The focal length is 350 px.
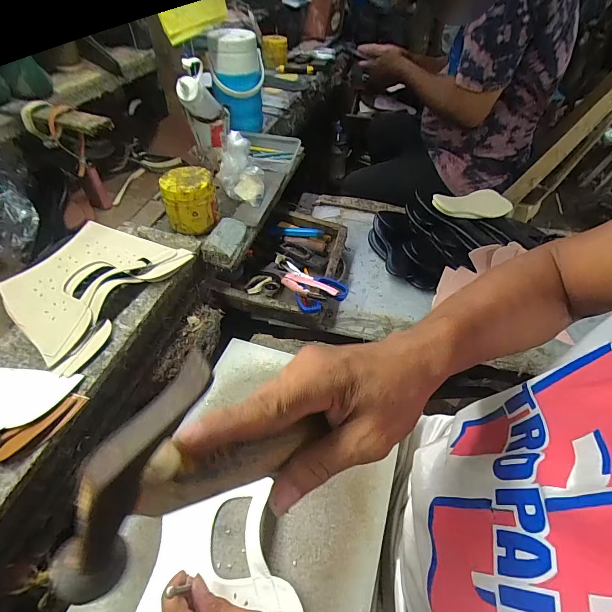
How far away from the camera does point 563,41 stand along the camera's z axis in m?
0.826

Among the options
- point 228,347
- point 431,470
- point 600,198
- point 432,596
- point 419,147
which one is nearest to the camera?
point 432,596

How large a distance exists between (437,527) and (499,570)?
6.2cm

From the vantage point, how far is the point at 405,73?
43.25 inches

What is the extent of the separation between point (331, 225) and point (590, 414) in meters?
0.670

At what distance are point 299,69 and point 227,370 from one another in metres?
1.179

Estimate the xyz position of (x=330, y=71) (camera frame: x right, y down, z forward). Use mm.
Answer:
(91, -869, 1310)

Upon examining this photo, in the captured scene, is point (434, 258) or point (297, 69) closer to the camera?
point (434, 258)

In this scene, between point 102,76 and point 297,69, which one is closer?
point 102,76

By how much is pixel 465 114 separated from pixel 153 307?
908mm

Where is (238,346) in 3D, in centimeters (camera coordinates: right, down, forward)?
(-10.5, 6.2, 54.8)

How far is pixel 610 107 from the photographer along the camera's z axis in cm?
85.9

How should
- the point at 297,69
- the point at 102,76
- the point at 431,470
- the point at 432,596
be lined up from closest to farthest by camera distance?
the point at 432,596 → the point at 431,470 → the point at 102,76 → the point at 297,69

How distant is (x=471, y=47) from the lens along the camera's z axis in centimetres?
85.2

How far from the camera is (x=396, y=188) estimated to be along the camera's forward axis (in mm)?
1292

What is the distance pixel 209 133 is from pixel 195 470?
2.598 ft

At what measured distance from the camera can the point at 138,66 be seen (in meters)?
0.716

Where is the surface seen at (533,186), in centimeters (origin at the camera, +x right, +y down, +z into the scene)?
(68.8, -36.1, 107.0)

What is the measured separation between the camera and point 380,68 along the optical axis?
40.04 inches

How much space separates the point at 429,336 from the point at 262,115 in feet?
2.897

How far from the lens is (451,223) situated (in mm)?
784

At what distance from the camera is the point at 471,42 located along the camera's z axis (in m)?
0.842

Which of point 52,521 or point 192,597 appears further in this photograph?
point 52,521
